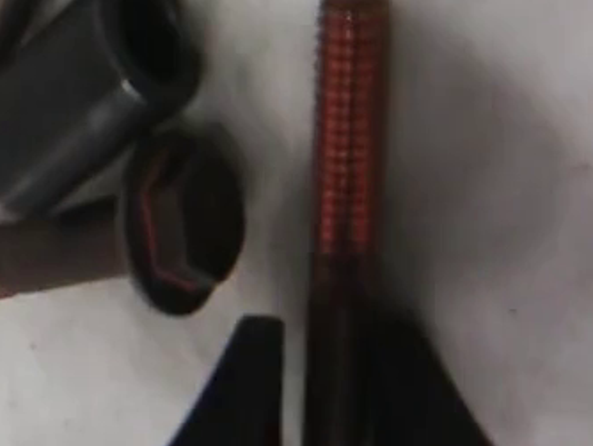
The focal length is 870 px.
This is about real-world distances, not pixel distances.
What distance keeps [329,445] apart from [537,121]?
51 millimetres

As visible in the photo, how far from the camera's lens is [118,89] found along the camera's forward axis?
0.363 ft

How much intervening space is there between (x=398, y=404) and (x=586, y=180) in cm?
3.3

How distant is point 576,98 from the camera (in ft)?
0.32

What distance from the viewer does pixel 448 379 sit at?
0.342ft

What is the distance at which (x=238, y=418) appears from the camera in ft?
0.31

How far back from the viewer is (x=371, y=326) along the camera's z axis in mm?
118

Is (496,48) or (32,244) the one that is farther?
(32,244)

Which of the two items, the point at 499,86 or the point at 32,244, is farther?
the point at 32,244

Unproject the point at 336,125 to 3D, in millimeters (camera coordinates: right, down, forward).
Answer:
(5, -12, 108)

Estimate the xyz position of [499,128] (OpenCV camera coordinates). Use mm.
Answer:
(24, -11, 103)

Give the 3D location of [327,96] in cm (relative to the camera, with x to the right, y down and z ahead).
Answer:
(0.4, -1.6, 10.8)

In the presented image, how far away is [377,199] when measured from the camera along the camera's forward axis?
0.11m

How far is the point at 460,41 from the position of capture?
101mm

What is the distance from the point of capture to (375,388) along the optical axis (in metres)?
0.11

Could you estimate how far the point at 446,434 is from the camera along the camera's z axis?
9.4 centimetres

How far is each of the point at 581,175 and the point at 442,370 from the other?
0.03 m

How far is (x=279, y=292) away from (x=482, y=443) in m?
0.05

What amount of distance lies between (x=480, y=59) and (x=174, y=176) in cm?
4.4

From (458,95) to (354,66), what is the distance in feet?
0.04

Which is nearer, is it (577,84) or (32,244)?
(577,84)
